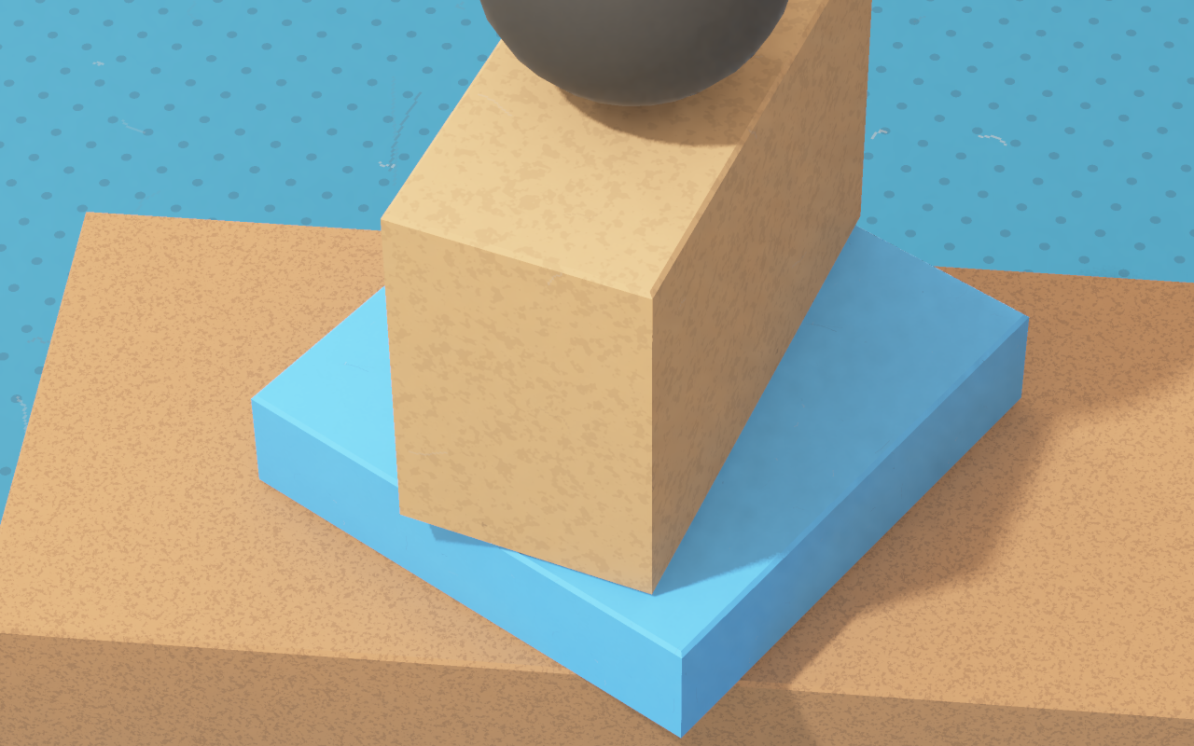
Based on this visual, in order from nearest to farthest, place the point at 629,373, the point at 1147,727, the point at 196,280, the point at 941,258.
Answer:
the point at 629,373 → the point at 1147,727 → the point at 196,280 → the point at 941,258

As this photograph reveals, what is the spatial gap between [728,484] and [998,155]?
219mm

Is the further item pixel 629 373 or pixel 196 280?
pixel 196 280

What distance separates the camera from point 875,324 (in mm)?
762

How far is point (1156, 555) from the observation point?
0.75 meters

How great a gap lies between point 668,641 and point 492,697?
48 millimetres

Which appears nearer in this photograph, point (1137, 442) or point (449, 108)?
point (1137, 442)

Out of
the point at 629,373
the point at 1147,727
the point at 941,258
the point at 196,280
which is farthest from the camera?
the point at 941,258

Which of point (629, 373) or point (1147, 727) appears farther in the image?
point (1147, 727)

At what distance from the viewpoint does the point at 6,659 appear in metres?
0.75

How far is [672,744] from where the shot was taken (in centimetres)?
74.6

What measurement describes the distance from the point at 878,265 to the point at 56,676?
0.575 ft

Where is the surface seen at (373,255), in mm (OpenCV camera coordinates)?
(-45, -24, 810)

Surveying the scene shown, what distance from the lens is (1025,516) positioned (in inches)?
29.90

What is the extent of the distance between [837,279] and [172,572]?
0.14 metres

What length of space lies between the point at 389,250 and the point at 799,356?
0.11 metres

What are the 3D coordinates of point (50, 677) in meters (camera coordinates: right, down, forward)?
(-0.102, 0.057, 0.751)

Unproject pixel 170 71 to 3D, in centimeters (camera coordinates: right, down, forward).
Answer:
(-10.1, -7.2, 95.2)

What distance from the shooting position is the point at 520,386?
68.9 centimetres

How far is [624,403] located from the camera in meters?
0.68

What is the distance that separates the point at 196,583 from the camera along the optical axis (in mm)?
750

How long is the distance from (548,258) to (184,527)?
126mm

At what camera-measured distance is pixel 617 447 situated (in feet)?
2.26
